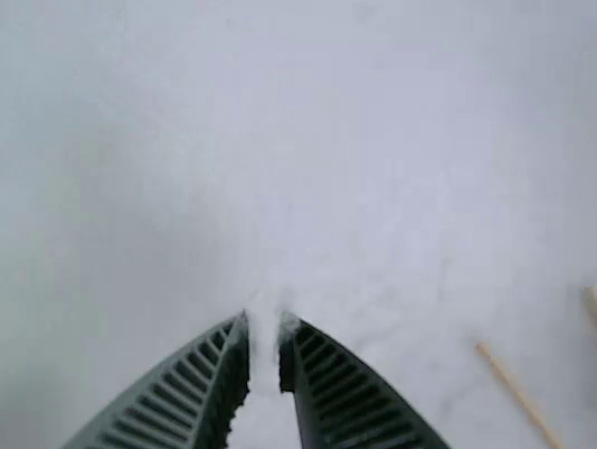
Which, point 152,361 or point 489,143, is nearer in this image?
point 152,361

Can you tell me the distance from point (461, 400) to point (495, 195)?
0.11 metres

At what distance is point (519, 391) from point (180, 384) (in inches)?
6.80

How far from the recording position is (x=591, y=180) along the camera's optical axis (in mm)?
273

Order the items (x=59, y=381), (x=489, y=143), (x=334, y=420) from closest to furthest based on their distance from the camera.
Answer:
1. (x=334, y=420)
2. (x=59, y=381)
3. (x=489, y=143)

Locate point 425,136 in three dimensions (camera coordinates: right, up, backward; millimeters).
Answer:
(69, 48, -278)

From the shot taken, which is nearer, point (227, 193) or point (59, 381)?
point (59, 381)

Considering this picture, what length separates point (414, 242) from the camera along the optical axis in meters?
0.25

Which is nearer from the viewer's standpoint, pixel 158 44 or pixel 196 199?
pixel 196 199

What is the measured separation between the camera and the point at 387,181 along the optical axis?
262 millimetres

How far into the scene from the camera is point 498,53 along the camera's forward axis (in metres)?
0.31

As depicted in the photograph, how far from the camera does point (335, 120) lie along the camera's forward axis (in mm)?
278

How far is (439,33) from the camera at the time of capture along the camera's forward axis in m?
0.31

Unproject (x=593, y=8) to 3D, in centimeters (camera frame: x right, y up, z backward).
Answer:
(19.0, 13.9, -33.6)

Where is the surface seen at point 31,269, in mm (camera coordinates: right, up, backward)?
(-121, -20, -225)

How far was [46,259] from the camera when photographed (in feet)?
0.75

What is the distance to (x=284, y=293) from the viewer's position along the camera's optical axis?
230 millimetres

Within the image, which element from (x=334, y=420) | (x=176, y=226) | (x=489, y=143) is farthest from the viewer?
(x=489, y=143)

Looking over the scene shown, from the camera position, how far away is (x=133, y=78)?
279 mm

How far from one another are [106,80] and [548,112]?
247mm

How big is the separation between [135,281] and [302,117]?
124 mm

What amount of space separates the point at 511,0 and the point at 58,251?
1.017ft

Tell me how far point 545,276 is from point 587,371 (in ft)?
0.15
